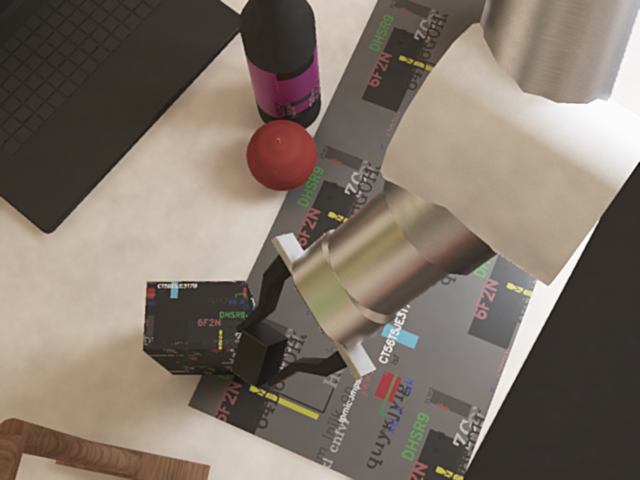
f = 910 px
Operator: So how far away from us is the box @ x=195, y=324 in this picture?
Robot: 33.5 in.
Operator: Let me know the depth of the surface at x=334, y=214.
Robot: 40.8 in.
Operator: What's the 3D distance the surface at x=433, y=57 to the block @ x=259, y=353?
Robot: 21.7 in.
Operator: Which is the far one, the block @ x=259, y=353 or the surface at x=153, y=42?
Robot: The surface at x=153, y=42.
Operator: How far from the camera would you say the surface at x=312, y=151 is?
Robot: 39.4 in.
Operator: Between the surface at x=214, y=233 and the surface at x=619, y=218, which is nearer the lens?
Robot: The surface at x=214, y=233.
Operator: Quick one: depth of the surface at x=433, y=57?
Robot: 42.9 in.
